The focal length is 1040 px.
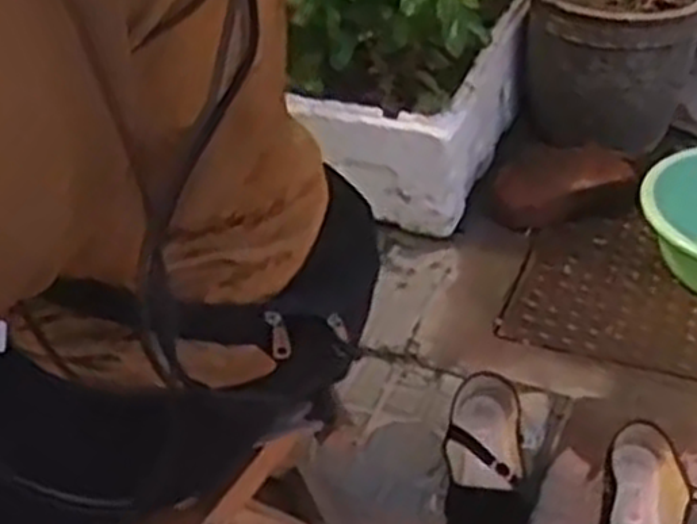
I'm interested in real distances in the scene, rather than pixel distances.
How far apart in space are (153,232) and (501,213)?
3.359ft

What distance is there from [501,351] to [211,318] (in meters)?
0.654

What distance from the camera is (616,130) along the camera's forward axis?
5.518 ft

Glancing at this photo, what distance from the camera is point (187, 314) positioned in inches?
28.16

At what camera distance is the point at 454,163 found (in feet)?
4.836

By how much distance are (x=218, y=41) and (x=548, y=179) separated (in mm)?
1025

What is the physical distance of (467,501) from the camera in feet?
3.423

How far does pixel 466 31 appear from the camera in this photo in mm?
1366

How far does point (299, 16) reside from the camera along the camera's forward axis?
4.779 ft

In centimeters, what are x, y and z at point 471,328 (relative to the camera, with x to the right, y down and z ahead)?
(16.0, 8.6, 133.0)

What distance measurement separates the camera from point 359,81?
165.6cm

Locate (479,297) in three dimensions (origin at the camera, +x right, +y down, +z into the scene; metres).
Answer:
(0.177, 0.047, 1.385)

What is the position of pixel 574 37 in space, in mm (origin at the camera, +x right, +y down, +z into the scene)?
(344, -341, 1565)

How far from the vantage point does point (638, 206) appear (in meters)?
1.503

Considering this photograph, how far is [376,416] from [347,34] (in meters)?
0.587

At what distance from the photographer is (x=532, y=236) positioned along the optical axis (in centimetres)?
151.7

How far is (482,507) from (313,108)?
0.666 m

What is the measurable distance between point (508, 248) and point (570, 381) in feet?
0.976
